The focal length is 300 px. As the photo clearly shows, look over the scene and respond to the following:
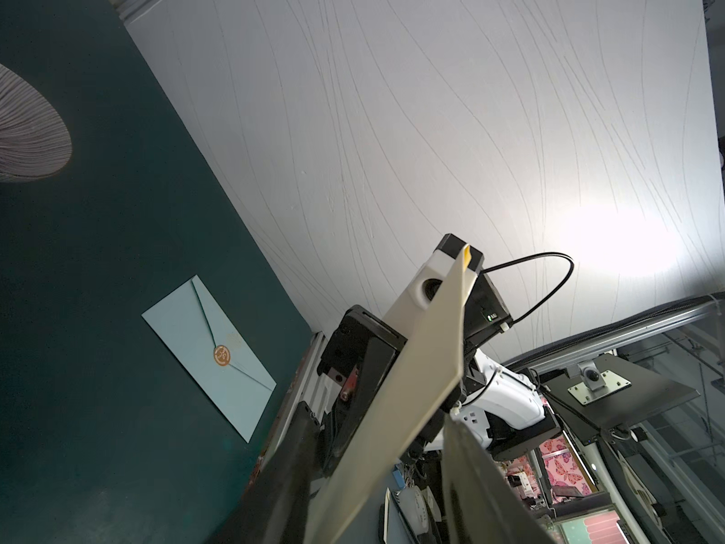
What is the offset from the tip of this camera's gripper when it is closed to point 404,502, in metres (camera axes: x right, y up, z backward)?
(0.103, -0.498, -0.686)

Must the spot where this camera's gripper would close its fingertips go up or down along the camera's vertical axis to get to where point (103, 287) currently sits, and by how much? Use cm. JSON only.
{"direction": "up", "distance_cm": 3.2}

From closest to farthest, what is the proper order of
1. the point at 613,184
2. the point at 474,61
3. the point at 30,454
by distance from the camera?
the point at 30,454, the point at 474,61, the point at 613,184

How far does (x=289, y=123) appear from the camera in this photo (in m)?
0.629

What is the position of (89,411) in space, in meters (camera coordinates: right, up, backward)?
(-0.253, -0.121, -0.305)

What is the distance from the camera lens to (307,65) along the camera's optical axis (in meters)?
0.591

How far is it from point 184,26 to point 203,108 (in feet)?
0.442

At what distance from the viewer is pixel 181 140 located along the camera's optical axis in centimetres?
57.5

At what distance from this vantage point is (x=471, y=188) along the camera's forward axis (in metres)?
0.630

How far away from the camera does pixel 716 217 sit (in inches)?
23.16

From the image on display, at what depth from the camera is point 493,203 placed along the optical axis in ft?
2.079

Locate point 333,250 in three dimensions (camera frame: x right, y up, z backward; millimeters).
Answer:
(-65, 47, -710)

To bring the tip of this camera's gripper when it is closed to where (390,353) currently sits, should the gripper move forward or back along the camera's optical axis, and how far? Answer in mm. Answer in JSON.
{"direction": "forward", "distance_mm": 132}

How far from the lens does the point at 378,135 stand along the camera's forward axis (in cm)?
61.7

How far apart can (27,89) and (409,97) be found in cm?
52.5

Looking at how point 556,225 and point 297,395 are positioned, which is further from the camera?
point 556,225

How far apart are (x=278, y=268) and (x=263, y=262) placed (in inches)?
2.84

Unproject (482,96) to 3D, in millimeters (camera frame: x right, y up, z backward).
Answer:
(236, 321, -571)

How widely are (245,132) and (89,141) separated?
0.936 feet

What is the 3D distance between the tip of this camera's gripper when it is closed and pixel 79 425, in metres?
0.336

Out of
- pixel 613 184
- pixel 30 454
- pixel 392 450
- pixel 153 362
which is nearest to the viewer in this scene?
pixel 392 450

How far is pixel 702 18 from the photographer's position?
19.19 inches

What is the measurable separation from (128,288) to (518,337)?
0.759 meters

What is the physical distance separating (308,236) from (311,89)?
28.2 centimetres

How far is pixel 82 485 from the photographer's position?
283 millimetres

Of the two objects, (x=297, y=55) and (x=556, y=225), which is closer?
(x=297, y=55)

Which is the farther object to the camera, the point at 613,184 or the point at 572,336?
the point at 572,336
